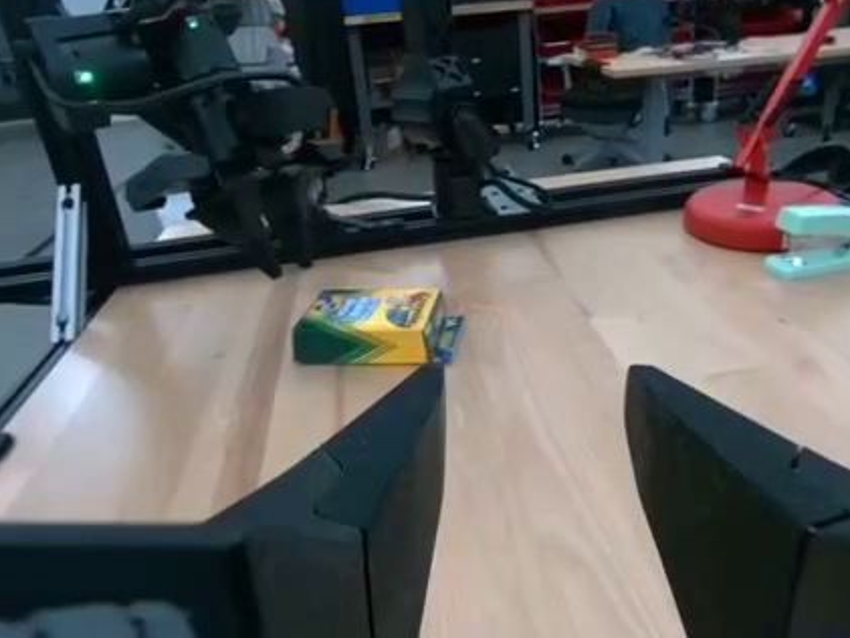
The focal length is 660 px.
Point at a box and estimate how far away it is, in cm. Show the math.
Pixel: (384, 326)
Opposite edges: (295, 327), (461, 327)
Size in the image = 461 - 295 = 166 px
Real size ≈ 12.5 cm
Distance = focal length × real size / size in the image = 660 × 12.5 / 166 = 49.7 cm
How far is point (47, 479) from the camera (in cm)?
38.4
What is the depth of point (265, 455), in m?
0.388
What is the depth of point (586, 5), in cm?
405.0
